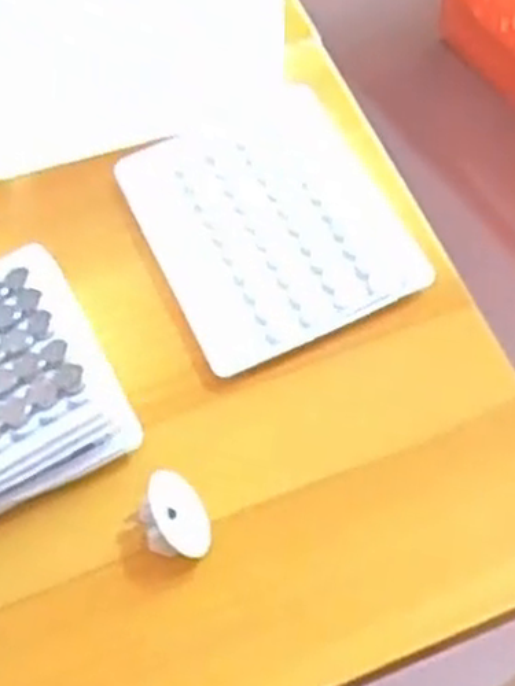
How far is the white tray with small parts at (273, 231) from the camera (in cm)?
47.3
